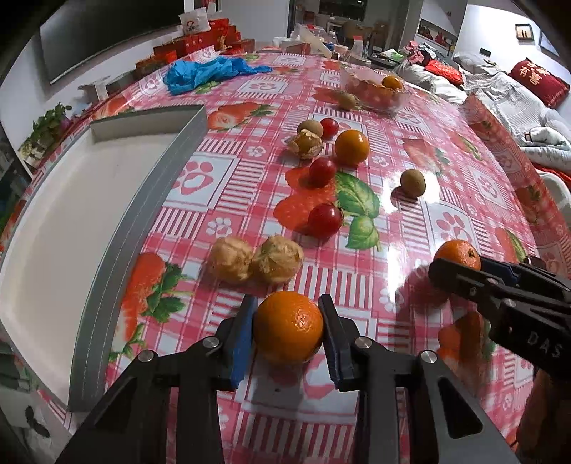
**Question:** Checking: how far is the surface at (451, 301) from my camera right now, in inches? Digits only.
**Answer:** 5.2

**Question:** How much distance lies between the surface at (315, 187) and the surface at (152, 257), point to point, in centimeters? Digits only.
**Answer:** 14.0

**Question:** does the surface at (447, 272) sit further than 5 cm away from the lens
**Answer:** Yes

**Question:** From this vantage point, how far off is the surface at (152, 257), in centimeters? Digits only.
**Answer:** 13.9

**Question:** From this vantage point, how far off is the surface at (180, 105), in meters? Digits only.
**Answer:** 0.191

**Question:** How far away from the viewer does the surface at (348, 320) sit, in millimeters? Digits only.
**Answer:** 94

